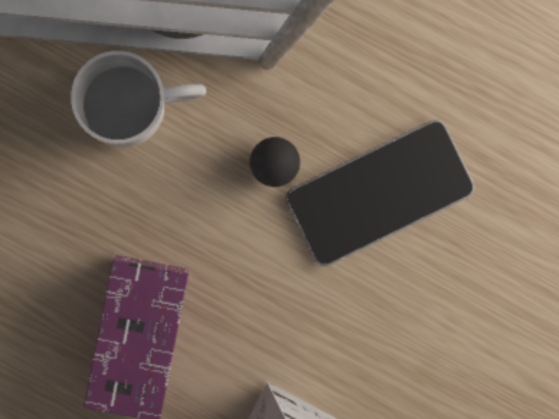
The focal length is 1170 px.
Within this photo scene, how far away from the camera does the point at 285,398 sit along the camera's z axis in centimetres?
102.4

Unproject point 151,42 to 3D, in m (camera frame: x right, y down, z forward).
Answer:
(-0.114, -0.149, 1.033)

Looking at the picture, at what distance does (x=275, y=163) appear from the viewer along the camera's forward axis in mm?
1018

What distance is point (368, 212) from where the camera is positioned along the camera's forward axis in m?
1.06

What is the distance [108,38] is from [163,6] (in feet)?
0.50

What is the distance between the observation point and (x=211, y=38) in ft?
3.41

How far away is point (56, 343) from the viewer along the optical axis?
104.8 centimetres

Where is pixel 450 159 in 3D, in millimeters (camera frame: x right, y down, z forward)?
(154, -46, 1070)

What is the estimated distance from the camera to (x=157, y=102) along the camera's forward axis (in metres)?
1.05

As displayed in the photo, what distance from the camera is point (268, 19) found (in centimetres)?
90.0

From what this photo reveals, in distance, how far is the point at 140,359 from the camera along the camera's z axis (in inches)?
38.87
